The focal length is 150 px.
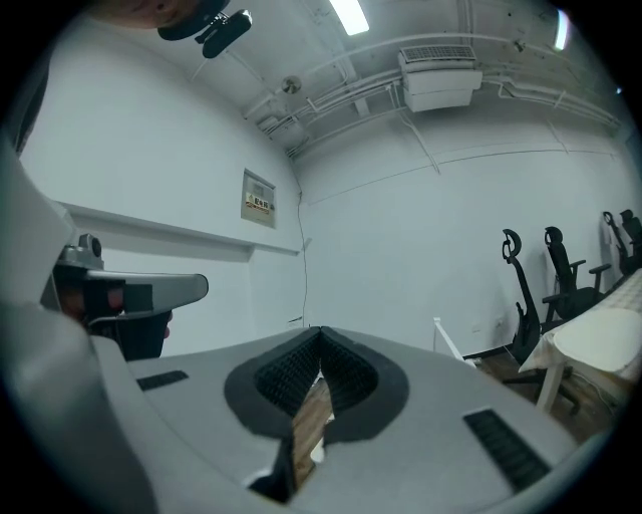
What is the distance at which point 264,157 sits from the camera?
4.664ft

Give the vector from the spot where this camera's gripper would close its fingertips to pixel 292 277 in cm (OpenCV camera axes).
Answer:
(-30.5, 17.1, 150.3)

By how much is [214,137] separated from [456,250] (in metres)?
2.26

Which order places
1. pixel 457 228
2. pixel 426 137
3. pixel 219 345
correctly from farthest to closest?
pixel 426 137 → pixel 457 228 → pixel 219 345

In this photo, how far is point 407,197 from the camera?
129.6 cm

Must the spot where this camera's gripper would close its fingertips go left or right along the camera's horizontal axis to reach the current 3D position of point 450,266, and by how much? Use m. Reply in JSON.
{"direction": "right", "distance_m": 1.133}

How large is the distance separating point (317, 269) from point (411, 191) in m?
1.28

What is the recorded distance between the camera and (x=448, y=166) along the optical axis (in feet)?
3.60

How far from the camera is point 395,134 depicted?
1351 millimetres

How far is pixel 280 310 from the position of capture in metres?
1.37

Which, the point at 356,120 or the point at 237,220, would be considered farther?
the point at 356,120

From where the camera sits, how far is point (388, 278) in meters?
1.34

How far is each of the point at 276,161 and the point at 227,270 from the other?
4.554 ft

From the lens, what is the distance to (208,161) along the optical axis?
853mm

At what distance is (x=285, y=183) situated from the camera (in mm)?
1710

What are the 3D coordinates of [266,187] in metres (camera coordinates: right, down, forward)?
(-0.566, -0.717, 1.430)

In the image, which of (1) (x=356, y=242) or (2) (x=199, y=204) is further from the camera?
(1) (x=356, y=242)

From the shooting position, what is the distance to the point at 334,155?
5.600ft

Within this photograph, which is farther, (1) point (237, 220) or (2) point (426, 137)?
(2) point (426, 137)

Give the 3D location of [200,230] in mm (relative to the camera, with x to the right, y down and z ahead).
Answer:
(-753, -165, 789)

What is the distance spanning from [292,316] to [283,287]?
12.66 inches

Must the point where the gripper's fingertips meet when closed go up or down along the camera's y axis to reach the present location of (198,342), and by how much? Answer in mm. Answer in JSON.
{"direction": "down", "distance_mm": 498}

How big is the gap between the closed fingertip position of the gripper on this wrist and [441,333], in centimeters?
46.4

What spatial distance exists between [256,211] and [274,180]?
1.664 feet

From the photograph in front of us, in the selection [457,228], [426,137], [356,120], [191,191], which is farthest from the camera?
[356,120]

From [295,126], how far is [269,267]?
166.5 cm

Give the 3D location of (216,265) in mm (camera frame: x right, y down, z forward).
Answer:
(-768, 63, 978)
